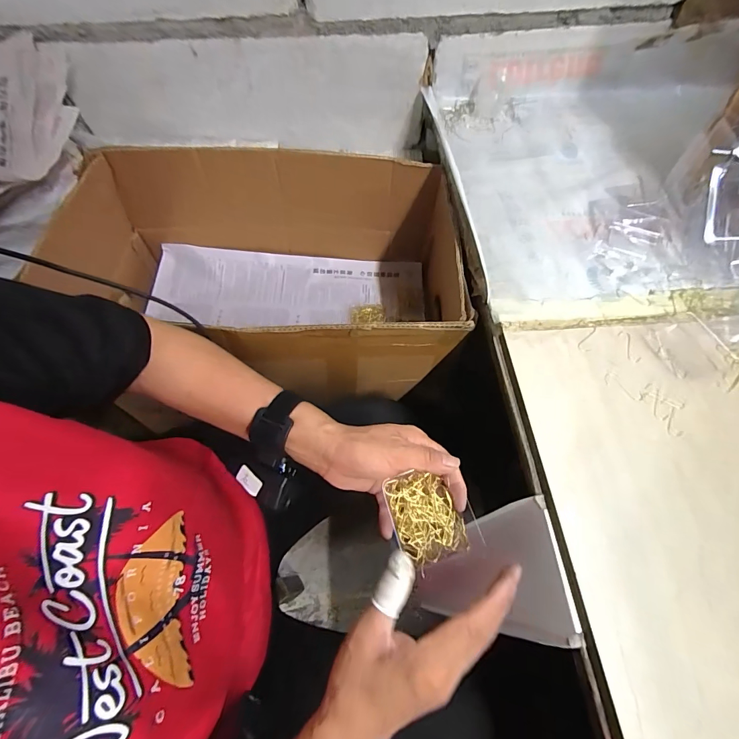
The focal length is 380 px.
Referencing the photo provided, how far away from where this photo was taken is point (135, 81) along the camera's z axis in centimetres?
62.7

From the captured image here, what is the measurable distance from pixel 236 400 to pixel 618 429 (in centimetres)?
38.0

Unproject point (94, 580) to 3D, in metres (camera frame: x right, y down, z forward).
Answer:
(-0.166, 0.127, 0.238)

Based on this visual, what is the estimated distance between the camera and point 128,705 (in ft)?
0.713

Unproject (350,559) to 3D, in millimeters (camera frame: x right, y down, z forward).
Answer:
(-49, 499, 1011)

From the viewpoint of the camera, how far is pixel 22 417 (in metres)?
0.222

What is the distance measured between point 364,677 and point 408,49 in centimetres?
82.2

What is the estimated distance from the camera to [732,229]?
0.468 m

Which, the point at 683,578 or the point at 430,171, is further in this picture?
the point at 430,171

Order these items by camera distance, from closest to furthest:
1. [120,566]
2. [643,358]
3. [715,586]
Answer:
[120,566], [715,586], [643,358]

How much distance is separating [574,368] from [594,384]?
2.6 cm

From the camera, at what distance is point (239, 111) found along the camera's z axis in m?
0.668

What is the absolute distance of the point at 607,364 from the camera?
42.1 centimetres

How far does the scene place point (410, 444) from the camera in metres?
0.332

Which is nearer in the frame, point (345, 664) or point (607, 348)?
point (345, 664)

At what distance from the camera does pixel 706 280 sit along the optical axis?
478 millimetres

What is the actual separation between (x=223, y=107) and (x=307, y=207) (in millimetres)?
209

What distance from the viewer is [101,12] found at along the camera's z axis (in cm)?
56.0

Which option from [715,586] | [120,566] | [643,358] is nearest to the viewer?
[120,566]

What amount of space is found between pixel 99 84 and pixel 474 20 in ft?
2.009

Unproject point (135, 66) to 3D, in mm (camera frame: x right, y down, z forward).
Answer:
(-374, -487, 614)

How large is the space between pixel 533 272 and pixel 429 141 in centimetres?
43.7

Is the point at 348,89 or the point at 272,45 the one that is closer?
the point at 272,45
